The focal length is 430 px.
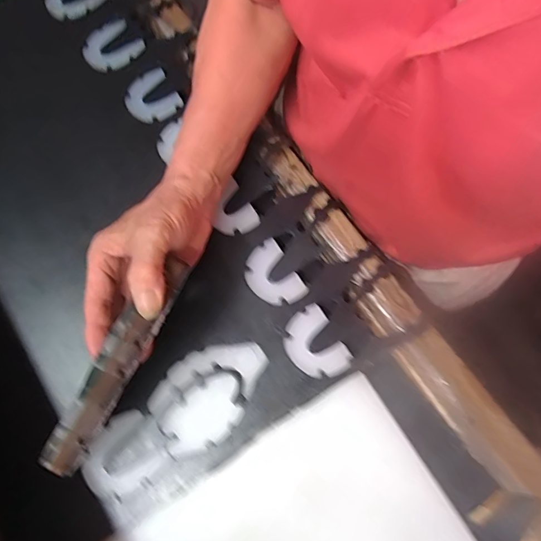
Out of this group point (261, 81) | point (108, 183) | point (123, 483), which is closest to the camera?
point (123, 483)

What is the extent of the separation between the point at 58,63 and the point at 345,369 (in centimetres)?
45.0

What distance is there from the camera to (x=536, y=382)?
120.4 cm

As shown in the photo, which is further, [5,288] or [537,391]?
[537,391]

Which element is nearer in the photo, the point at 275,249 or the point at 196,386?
the point at 196,386

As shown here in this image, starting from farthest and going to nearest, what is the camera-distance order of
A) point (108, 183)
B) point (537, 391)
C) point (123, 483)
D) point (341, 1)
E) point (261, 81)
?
point (537, 391) → point (108, 183) → point (261, 81) → point (123, 483) → point (341, 1)

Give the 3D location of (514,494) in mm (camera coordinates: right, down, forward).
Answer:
(200, 185, 351)

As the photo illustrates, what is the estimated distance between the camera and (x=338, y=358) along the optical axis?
371 mm

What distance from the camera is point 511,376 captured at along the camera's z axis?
1.216 meters

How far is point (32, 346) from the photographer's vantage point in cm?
41.0

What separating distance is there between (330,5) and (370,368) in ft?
0.891

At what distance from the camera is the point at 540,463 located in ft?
1.141

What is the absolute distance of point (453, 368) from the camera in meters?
0.376

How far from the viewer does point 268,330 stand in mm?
384

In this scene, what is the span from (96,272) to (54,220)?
0.142 meters

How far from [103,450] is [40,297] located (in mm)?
160

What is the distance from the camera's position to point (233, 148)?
1.260 feet

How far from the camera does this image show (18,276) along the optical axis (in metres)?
0.408

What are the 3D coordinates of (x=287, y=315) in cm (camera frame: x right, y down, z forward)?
(1.6, 4.1, 38.8)

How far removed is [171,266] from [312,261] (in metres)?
0.145

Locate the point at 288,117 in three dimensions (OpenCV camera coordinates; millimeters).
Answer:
(20, -165, 464)

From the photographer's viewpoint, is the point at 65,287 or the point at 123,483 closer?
the point at 123,483

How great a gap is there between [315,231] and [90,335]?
0.716 ft
